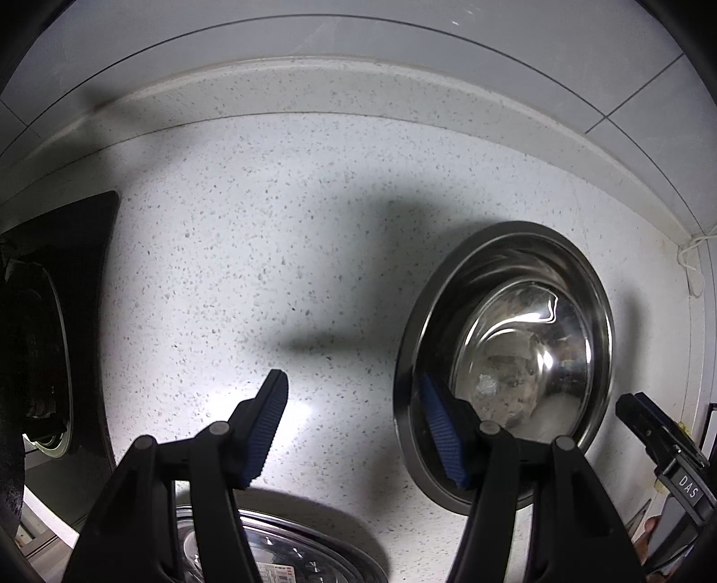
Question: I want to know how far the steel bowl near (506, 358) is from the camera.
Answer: around 16 centimeters

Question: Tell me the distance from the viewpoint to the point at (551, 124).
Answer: around 15 centimeters

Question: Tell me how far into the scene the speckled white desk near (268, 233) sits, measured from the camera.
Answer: around 16 centimeters

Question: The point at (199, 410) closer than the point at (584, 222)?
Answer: yes

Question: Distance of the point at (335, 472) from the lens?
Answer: around 15 centimeters

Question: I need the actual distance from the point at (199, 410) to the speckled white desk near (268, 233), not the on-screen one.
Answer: around 12 centimeters

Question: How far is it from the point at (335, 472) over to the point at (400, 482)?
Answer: around 5 centimeters

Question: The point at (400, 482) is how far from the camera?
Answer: around 16 centimeters

